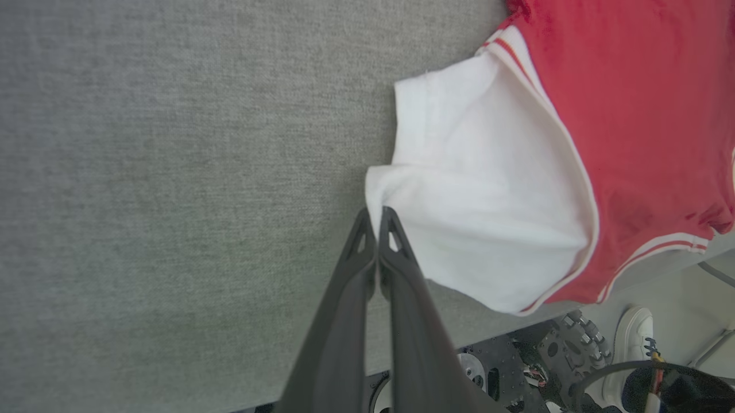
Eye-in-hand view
Does pixel (196, 145) lie beyond 6cm of the camera? Write 1 for yes and 0 for no. 1
Camera distance of pixel (293, 241) (cm)? 11.5
Which of pixel (67, 171) and pixel (440, 293) is the camera farther from? pixel (440, 293)
Depth reading at pixel (252, 237) (cm)? 10.9
what's the real distance pixel (316, 281) to pixel (223, 240)
Use cm. 4.2
